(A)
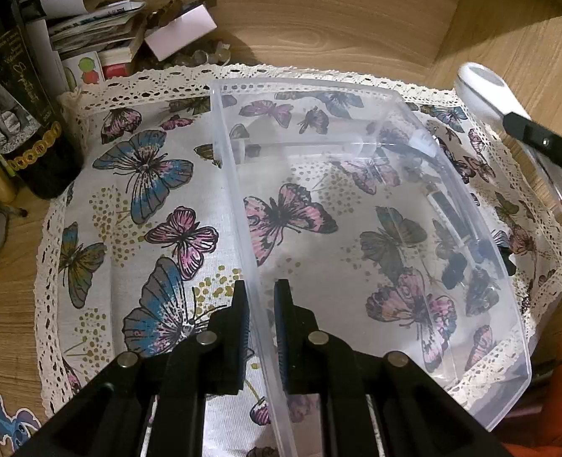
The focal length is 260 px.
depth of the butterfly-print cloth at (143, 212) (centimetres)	17
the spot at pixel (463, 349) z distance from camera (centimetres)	16
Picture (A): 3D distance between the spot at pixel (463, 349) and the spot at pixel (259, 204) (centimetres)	21
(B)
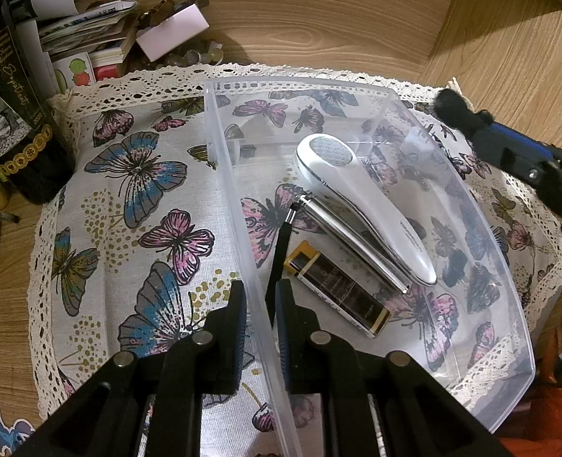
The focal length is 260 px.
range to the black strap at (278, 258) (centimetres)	17
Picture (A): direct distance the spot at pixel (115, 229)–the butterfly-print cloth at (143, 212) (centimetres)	3
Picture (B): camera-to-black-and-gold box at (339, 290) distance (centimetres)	15
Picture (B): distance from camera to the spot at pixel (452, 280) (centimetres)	19
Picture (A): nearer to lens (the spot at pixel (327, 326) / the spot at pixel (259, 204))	spot at pixel (327, 326)
